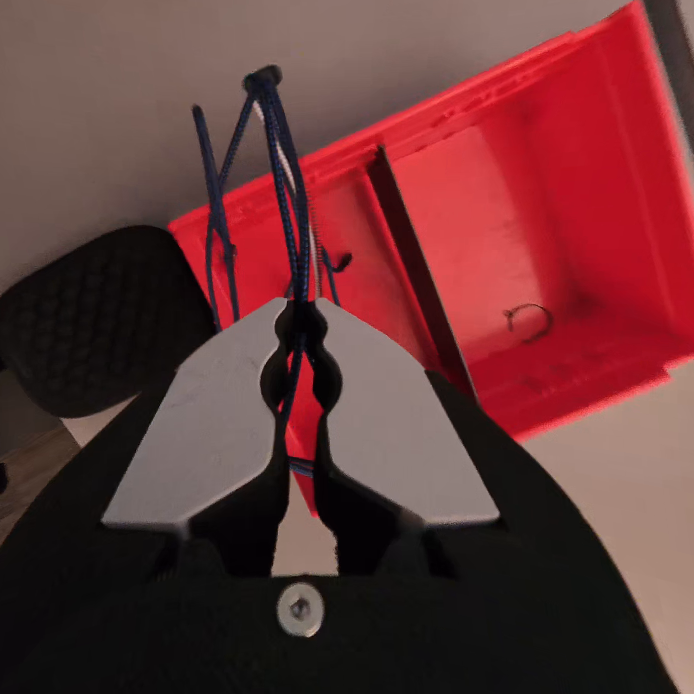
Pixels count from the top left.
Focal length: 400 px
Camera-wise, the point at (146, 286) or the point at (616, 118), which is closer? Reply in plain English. The point at (616, 118) is nearer the lens.
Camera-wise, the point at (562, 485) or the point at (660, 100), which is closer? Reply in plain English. The point at (660, 100) is nearer the lens.
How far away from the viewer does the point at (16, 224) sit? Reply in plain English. The depth is 30.1 cm.
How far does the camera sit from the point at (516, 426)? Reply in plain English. I'd say 28.4 cm.
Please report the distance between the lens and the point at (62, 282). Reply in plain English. 30.0 cm or so.
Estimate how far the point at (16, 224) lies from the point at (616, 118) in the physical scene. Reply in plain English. It comes to 43.9 cm.
